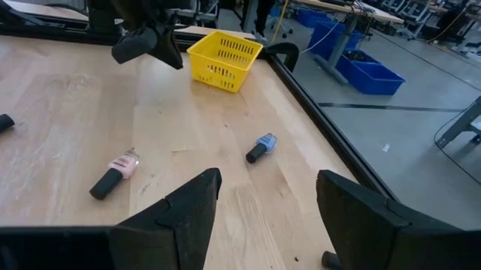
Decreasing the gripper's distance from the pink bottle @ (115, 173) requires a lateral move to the left.
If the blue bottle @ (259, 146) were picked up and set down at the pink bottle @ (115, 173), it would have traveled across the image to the left.
